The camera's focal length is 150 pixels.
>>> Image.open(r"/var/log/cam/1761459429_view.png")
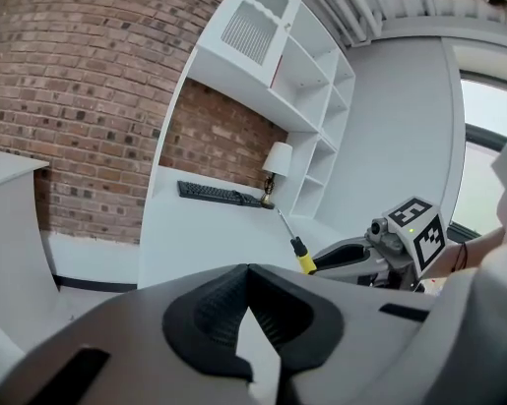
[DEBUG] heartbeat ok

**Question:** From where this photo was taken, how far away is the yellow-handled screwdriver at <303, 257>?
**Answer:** about 18 centimetres

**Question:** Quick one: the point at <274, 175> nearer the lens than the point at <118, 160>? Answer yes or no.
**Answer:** no

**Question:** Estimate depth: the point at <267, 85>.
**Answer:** about 47 centimetres

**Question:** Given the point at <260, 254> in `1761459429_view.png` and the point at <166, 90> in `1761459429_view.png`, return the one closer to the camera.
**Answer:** the point at <260, 254> in `1761459429_view.png`

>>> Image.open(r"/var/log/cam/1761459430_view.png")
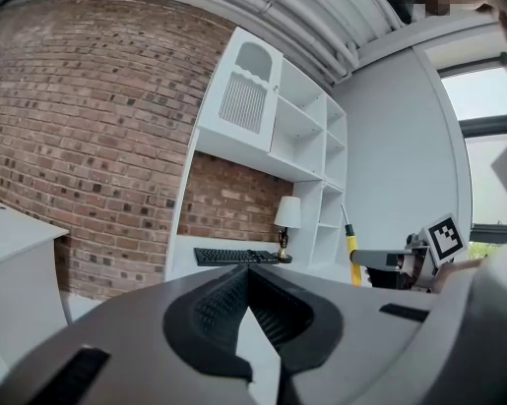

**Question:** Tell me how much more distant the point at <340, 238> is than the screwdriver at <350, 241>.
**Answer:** about 94 centimetres

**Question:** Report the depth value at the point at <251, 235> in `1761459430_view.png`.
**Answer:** about 95 centimetres

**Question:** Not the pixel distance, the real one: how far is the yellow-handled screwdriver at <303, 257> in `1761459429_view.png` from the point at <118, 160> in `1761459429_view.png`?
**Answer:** about 81 centimetres

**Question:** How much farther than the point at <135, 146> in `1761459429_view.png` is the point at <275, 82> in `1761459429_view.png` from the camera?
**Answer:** about 18 centimetres

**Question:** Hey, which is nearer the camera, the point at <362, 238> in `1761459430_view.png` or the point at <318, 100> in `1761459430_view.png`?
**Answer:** the point at <318, 100> in `1761459430_view.png`

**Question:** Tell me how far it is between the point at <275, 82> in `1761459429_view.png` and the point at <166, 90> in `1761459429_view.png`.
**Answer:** about 61 centimetres

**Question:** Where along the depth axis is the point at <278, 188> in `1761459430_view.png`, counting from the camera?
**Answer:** about 104 centimetres

